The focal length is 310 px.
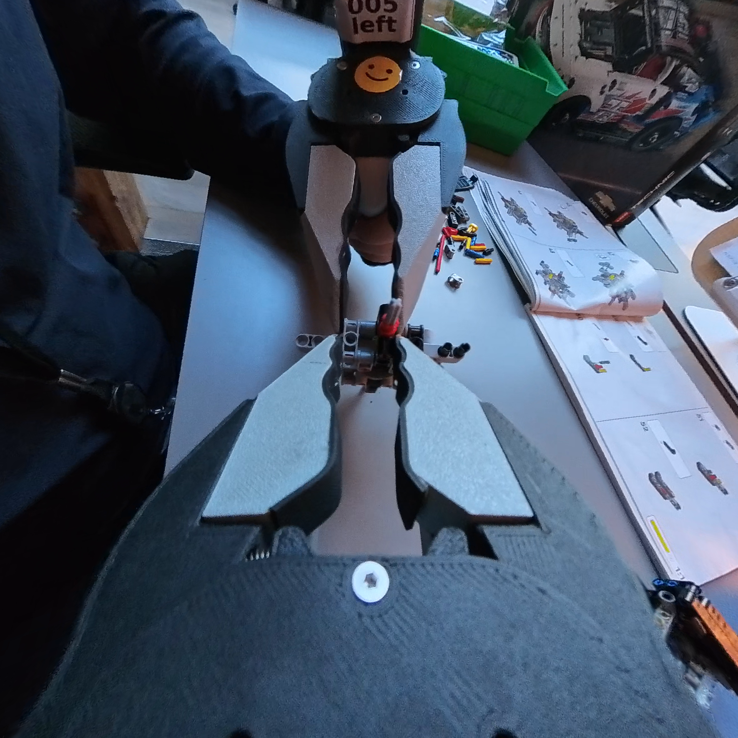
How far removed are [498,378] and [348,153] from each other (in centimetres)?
21.5

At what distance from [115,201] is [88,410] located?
0.984 meters

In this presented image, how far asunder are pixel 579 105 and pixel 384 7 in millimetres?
548

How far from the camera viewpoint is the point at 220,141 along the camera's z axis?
0.875 feet

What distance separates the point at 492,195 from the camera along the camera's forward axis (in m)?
0.428

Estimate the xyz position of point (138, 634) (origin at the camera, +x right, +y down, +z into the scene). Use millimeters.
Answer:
(-35, 40, 47)

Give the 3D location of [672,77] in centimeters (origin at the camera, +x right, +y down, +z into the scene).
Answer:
(39.9, -38.4, 40.7)

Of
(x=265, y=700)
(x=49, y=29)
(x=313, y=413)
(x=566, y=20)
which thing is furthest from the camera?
(x=566, y=20)

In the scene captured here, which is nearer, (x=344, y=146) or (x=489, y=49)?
(x=344, y=146)

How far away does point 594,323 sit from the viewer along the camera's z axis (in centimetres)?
35.9

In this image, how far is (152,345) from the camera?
0.832 feet

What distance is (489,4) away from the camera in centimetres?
51.4

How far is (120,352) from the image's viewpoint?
0.716 ft

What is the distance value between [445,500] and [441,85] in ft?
0.677

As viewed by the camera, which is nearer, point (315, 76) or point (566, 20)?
point (315, 76)

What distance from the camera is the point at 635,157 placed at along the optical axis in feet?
1.494

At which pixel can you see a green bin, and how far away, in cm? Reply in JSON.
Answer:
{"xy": [487, 80], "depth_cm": 43.1}

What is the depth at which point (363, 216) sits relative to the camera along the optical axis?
21.2cm
